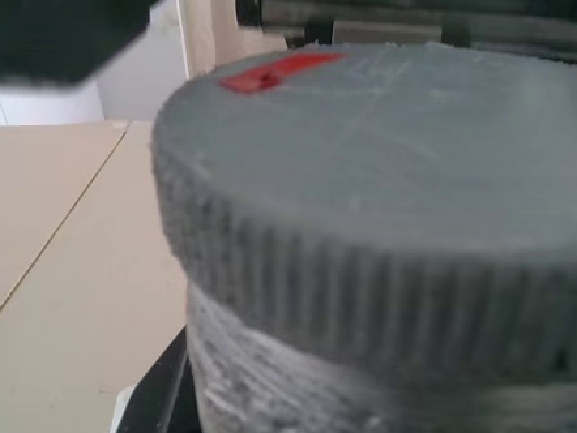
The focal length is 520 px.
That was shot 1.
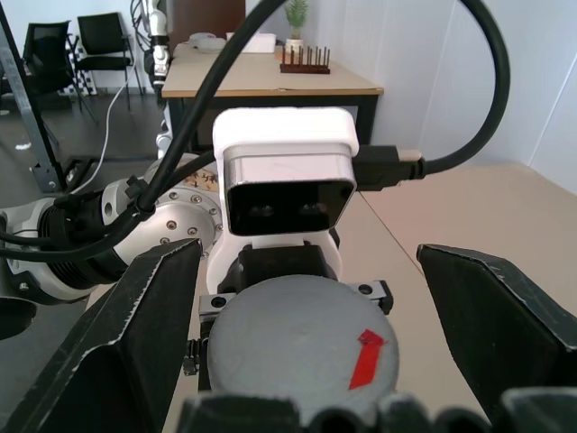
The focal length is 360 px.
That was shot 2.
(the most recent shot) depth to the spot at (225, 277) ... 15.2 cm
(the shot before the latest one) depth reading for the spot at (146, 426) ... 6.5 cm
